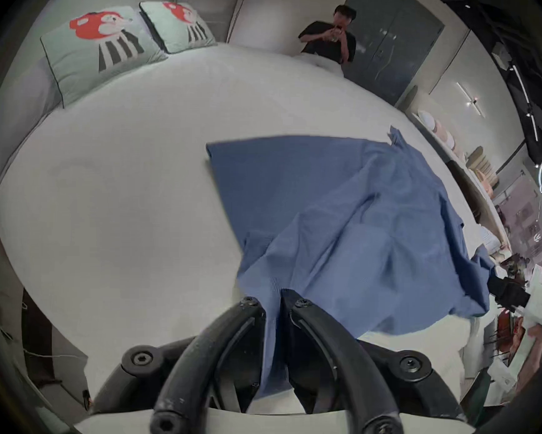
how far away is the point at 319,122 from the camera in this shot
[mm] Answer in JSON.
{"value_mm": 314}

how far away is the point at 323,73 from the camera in this shot
[mm] Answer in JSON.
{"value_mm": 782}

how far away is the point at 300,111 from the camera in this shot
[mm] Answer in JSON.
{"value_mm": 319}

how far away is the point at 383,119 from the camera in this shot
[mm] Answer in JSON.
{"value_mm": 545}

how far away is the point at 418,112 from the camera in this shot
[mm] Answer in JSON.
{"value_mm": 1839}

how far away is the point at 361,126 from the camera in this shot
[mm] Answer in JSON.
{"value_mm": 385}

